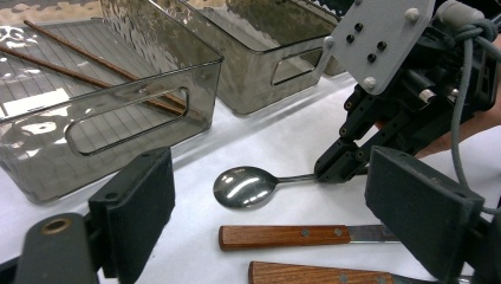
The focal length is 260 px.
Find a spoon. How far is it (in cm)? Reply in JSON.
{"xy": [246, 184], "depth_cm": 21.3}
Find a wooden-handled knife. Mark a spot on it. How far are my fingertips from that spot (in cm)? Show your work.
Where the fingertips would meet: pixel (273, 156), depth ≈ 11.2 cm
Wooden-handled knife: pixel (239, 237), depth ≈ 17.3 cm
Ahead = object depth - fingertip depth = 17.3 - 11.2 = 6.1 cm
Right of the fingertips ≈ -1.7 cm
Down from the fingertips ≈ 5.8 cm
Straight-line distance = sqrt(ahead^2 + right^2 + down^2) = sqrt(6.1^2 + (-1.7)^2 + 5.8^2) = 8.6 cm
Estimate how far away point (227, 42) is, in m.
0.234
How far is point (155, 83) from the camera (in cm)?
16.8
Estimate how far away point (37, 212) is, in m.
0.165
